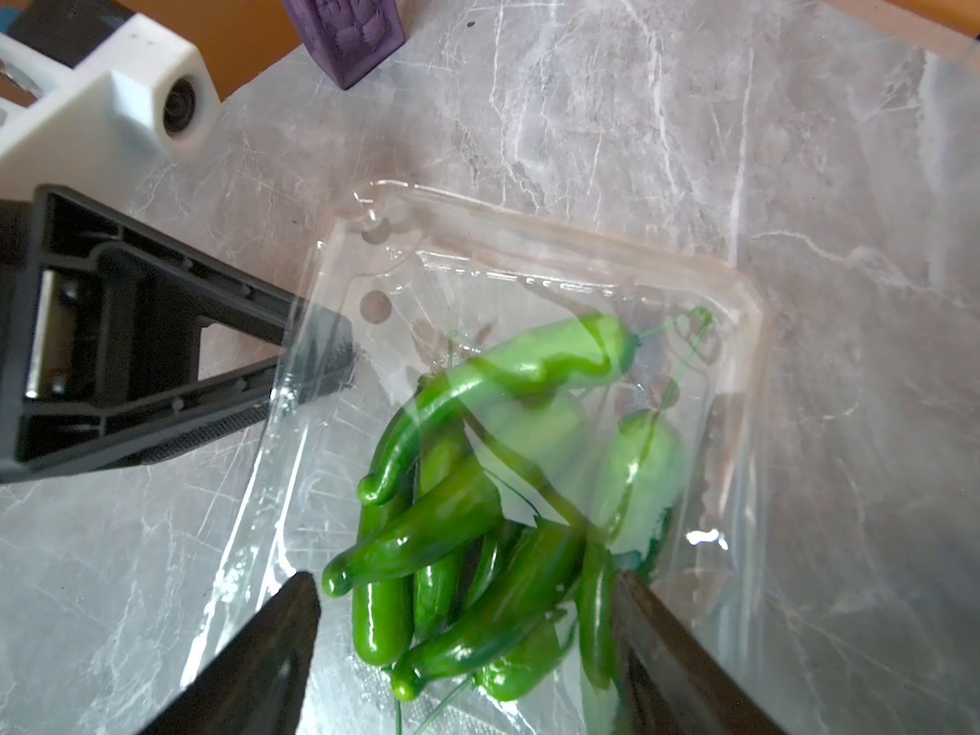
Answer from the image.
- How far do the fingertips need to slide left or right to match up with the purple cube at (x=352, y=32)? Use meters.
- 0.072 m to the left
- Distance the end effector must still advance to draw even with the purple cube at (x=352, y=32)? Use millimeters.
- ~261 mm
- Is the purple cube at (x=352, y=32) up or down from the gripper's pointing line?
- up
